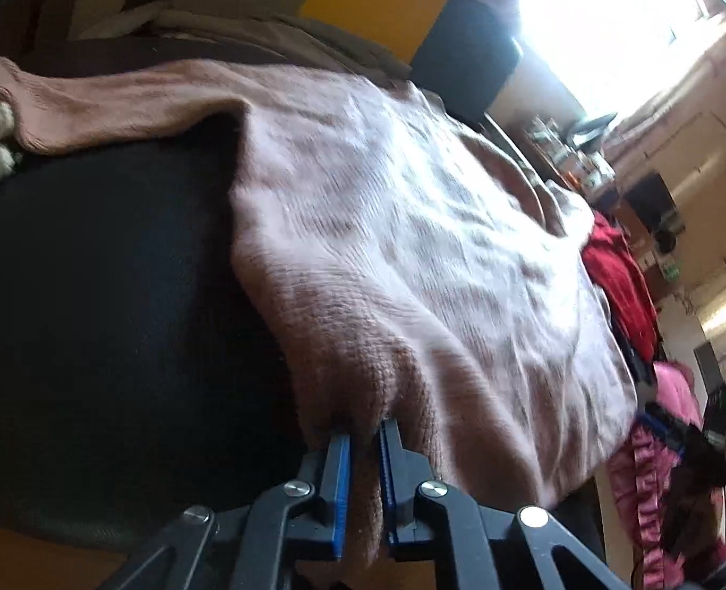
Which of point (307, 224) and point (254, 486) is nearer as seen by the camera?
point (254, 486)

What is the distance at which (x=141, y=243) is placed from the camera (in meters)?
0.14

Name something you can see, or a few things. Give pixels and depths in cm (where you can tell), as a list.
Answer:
- black padded table (79,312)
- pink knit sweater (398,243): 21.6 cm

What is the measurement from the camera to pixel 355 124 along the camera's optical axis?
0.30 meters

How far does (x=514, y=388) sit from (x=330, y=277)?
0.493 feet

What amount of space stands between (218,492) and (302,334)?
7.2cm

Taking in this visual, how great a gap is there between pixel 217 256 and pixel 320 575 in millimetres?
159

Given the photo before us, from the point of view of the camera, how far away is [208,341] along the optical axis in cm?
13.3

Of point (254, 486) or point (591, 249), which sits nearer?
point (254, 486)

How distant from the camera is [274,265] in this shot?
0.13m

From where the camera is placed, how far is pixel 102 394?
96mm

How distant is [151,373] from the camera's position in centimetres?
11.3

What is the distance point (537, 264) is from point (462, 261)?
0.485 ft

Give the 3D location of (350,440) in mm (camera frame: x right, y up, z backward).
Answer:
(-4, -51, -107)

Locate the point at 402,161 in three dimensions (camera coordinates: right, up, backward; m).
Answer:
(0.038, 0.131, -0.302)

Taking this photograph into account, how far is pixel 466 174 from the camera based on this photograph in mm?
386

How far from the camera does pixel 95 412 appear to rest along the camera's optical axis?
3.58 inches
